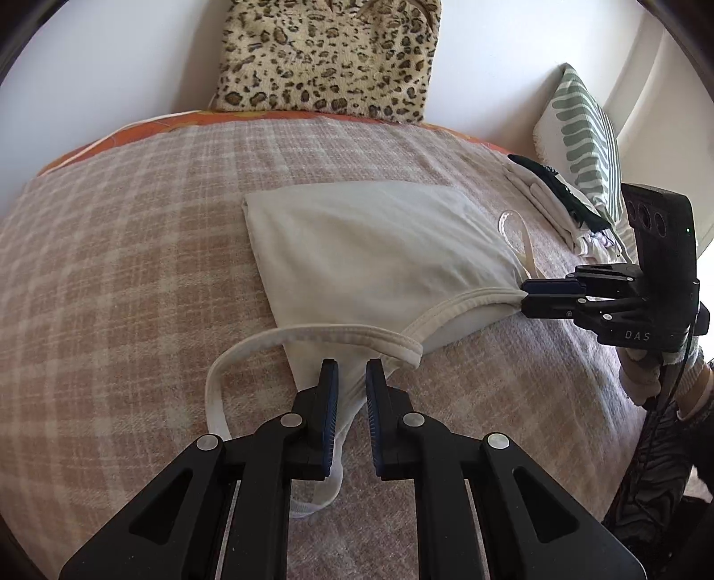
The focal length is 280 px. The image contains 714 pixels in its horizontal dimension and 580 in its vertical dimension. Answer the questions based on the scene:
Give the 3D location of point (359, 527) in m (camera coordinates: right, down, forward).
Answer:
(0.002, 0.100, 0.088)

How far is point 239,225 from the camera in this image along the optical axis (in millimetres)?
170

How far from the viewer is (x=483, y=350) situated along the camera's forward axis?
0.525ft

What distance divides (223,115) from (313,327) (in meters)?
0.350

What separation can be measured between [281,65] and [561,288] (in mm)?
431

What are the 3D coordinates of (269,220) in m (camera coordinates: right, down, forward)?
(-0.054, -0.049, 0.167)

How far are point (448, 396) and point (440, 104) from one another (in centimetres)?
62.7

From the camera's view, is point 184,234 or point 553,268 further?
point 553,268

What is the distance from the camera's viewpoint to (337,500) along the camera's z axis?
9.4cm

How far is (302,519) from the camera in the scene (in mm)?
86

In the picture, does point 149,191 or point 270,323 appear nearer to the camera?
point 270,323

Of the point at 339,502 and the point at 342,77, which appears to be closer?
the point at 339,502

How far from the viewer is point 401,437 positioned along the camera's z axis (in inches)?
2.82

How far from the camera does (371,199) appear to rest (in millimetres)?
203

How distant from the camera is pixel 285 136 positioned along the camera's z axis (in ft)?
0.867

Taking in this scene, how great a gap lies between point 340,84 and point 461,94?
13.73 inches

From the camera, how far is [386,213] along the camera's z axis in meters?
0.191

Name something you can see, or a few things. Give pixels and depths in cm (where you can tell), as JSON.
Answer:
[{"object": "checked blanket", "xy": [134, 250], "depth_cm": 13.7}, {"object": "leopard cushion", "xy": [325, 58]}, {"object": "leaf-print pillow", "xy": [579, 134]}]
